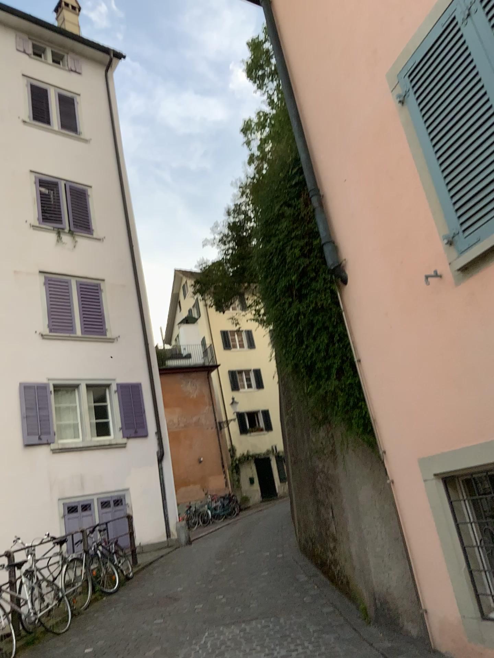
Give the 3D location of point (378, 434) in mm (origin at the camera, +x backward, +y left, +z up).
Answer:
(-4543, -1072, -883)

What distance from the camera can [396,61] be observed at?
154 inches

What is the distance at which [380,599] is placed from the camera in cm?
461

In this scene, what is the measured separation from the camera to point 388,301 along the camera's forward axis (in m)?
4.22

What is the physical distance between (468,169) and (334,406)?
7.76 feet

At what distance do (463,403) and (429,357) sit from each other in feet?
1.36

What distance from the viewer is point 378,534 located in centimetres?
465

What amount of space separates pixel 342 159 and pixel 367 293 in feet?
3.88

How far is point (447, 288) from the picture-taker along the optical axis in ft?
11.7

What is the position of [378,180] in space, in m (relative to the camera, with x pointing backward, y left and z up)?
(-4.22, -0.99, 1.13)

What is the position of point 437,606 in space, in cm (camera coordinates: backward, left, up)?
(-393, -135, -199)

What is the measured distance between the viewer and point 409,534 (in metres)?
4.20

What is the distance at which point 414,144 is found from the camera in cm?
377

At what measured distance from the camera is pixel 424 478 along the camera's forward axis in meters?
3.94

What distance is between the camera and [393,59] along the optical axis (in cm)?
395
